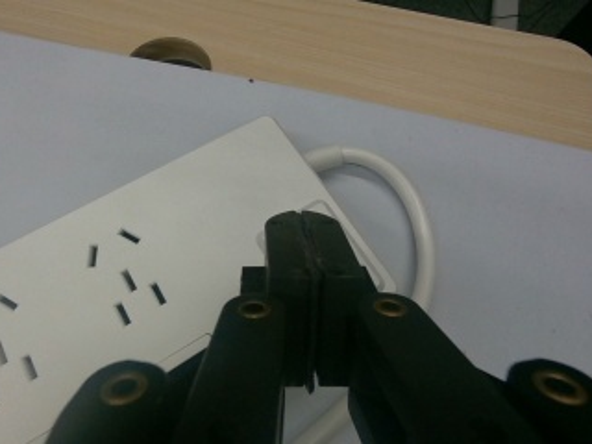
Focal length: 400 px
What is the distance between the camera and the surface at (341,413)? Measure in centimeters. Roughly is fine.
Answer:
12 centimeters
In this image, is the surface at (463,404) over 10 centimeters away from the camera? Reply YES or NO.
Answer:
NO
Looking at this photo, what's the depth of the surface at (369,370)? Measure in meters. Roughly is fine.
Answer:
0.07 meters
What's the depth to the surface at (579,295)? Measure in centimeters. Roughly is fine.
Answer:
17 centimeters
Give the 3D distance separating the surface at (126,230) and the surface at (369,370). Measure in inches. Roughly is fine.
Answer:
4 inches
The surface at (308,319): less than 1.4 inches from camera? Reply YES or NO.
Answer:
NO
